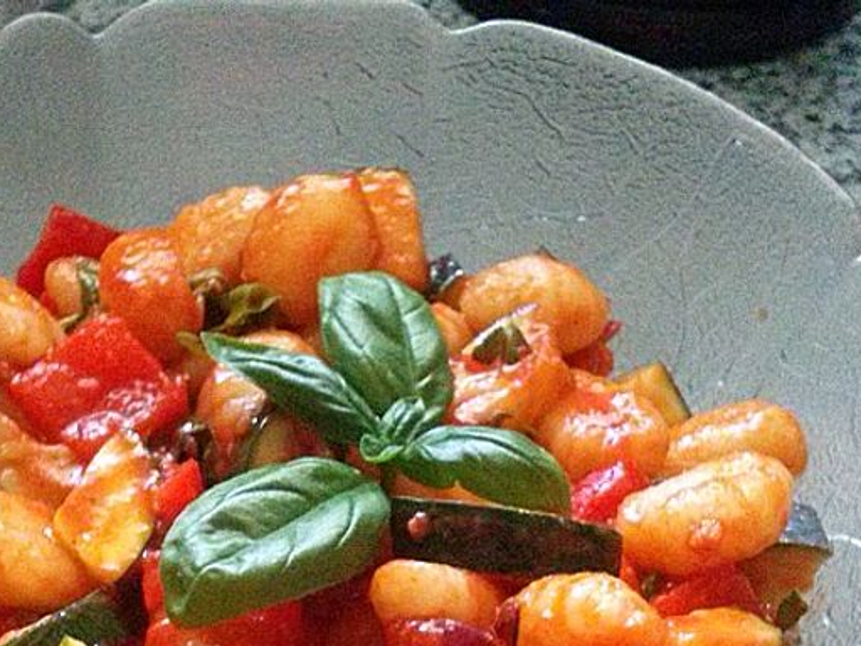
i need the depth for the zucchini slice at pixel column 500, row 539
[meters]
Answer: 0.333 m
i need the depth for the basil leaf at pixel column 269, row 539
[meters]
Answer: 0.317 m
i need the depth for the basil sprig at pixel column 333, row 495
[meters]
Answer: 0.326 m
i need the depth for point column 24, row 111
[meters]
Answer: 0.431 m
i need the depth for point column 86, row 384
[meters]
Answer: 0.367 m
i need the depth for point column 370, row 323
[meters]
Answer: 0.352 m
